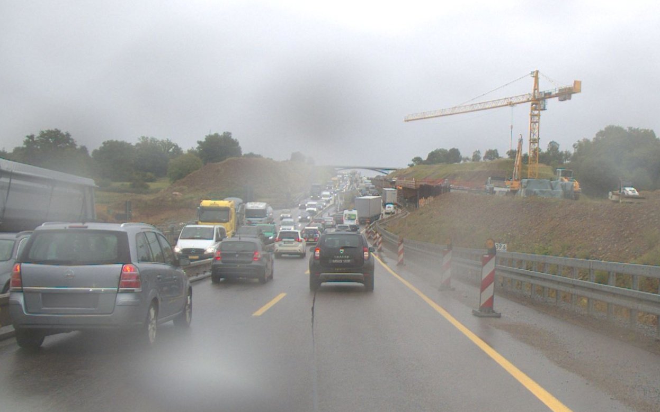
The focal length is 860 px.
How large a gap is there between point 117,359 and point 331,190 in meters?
13.2

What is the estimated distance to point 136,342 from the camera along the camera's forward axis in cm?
1033

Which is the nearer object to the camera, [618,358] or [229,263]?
[618,358]

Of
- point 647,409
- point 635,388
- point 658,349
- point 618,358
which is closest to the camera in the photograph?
point 647,409

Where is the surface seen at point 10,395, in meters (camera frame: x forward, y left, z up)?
(10.33, 3.80, -2.16)

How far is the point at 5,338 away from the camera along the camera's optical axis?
10514 mm

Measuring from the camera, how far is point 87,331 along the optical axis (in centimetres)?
1021

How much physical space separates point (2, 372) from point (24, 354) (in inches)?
28.2

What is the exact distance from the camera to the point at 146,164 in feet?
34.3

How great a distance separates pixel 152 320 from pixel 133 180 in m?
1.72

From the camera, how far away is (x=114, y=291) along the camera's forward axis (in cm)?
1028

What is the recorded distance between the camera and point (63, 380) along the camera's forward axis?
1012 centimetres

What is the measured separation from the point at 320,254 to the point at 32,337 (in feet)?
43.9

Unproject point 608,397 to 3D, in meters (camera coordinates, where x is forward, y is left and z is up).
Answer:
(8.21, -2.73, -1.79)

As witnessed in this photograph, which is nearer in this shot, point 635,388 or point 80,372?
point 635,388

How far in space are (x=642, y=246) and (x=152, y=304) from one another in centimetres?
2720

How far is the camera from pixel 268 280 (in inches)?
1054

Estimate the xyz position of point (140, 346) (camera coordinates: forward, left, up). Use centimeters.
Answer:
(1057, 233, -165)

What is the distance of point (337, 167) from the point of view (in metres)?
23.1

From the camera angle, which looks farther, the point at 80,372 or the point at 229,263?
the point at 229,263

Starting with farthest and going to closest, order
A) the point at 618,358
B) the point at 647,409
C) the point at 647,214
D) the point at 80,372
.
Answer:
the point at 647,214, the point at 618,358, the point at 80,372, the point at 647,409

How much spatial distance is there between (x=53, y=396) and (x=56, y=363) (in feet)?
1.22

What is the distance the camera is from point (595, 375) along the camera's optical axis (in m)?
9.64
